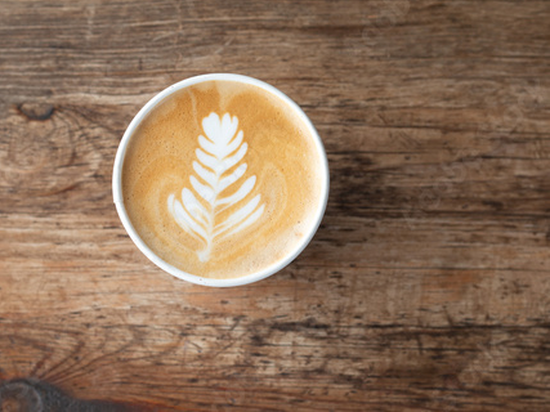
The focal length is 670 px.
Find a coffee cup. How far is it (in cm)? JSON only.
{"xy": [220, 179], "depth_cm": 28.2}
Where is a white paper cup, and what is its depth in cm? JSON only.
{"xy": [177, 269], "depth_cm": 27.4}
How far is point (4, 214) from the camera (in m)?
0.308
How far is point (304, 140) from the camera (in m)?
0.280
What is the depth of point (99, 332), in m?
0.307
